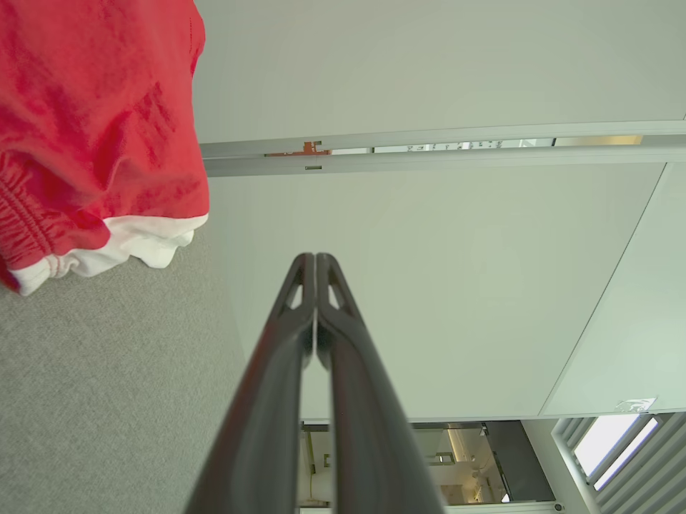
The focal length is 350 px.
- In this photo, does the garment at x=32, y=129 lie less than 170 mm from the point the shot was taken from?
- Yes
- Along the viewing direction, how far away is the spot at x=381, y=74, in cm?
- 63.8 cm
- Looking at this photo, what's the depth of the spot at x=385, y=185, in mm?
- 761 mm
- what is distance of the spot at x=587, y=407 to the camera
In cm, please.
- 121.0 cm
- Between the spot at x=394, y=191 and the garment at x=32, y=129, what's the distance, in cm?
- 70.2 cm
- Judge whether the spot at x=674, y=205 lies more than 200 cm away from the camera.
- No
